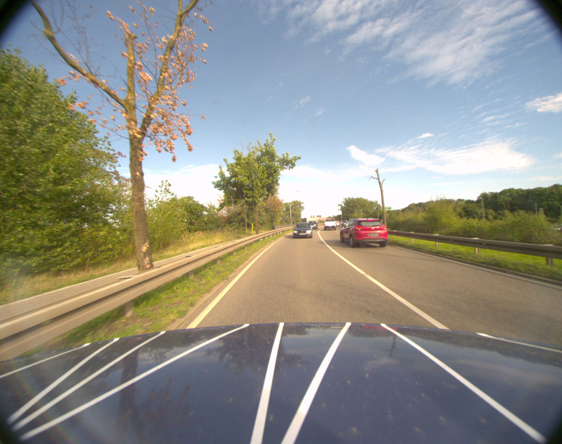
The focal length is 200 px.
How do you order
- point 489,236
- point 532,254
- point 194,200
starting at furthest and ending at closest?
1. point 194,200
2. point 489,236
3. point 532,254

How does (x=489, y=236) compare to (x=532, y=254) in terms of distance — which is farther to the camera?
(x=489, y=236)

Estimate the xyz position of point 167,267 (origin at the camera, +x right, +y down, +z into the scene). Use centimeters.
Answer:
(-479, 180, 822)

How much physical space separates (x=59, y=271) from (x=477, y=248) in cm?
1409

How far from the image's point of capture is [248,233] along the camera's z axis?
23.5m

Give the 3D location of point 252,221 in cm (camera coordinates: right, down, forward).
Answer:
(-414, -43, 2761)

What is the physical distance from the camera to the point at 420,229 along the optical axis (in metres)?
15.9

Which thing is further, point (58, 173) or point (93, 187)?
point (93, 187)

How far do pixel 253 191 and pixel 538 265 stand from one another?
16.3 meters

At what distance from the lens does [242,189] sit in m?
16.0

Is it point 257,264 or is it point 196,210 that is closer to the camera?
point 257,264

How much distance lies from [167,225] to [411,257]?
1464 cm

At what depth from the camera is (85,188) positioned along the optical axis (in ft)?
21.5

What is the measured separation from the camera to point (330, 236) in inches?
786

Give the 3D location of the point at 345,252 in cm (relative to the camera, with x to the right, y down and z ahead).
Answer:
(328, 146, 1012)

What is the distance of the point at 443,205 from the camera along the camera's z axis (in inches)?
548

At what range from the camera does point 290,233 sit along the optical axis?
86.9 ft

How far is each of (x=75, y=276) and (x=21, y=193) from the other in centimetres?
323

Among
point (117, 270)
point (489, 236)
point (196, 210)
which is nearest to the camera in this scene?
point (117, 270)

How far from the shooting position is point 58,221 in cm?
671

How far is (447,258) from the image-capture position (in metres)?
7.59

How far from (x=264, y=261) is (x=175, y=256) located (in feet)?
18.7

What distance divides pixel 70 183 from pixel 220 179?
29.6 ft
